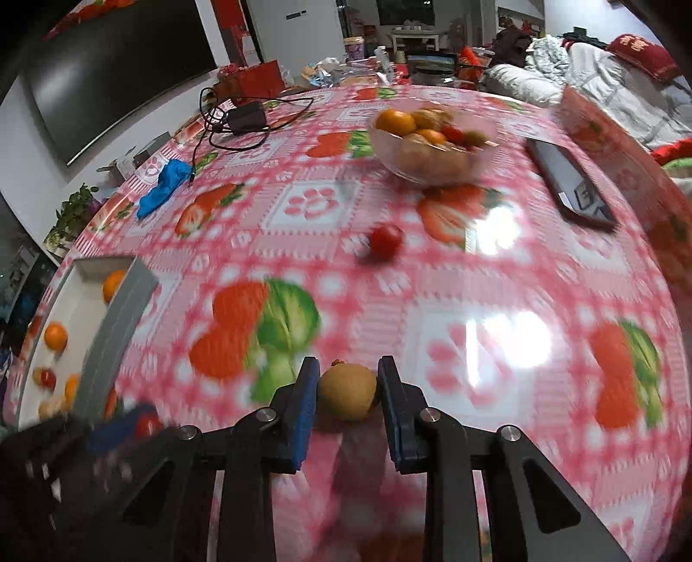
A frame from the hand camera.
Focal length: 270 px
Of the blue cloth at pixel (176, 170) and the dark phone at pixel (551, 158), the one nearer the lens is the dark phone.
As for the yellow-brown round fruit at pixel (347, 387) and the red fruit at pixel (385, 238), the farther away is the red fruit.
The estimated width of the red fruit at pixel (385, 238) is 2 centimetres.
